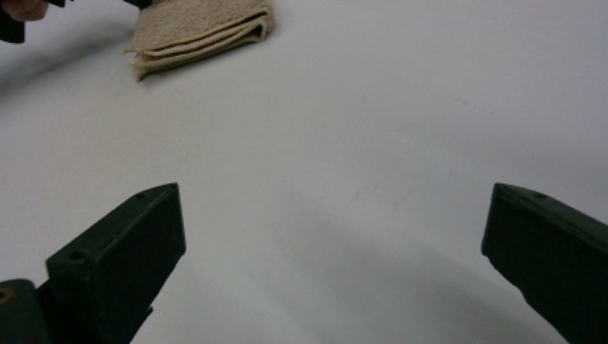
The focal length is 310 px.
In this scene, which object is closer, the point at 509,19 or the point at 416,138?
the point at 416,138

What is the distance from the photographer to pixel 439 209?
0.14 m

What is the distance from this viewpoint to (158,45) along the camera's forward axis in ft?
0.85

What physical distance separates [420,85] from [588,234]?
0.457ft

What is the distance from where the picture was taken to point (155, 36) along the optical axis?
0.888 ft

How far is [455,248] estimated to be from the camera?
4.94 inches

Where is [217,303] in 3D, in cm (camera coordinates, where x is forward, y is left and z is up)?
(13.4, 3.7, -5.6)

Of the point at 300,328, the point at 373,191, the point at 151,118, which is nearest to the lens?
the point at 300,328

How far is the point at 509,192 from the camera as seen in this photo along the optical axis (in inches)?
3.18

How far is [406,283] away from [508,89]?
0.12 meters

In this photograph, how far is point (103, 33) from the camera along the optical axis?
35.2 cm

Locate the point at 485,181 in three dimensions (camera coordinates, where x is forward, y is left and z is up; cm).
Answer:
(14.0, -8.3, -0.4)

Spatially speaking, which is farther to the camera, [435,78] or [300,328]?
[435,78]

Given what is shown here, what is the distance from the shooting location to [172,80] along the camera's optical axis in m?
0.25

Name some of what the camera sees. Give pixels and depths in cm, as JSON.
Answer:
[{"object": "towel", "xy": [201, 23], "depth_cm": 26.9}]

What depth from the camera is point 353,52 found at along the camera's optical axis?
22.1 centimetres

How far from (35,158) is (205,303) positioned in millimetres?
198

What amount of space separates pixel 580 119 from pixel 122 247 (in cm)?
19.3
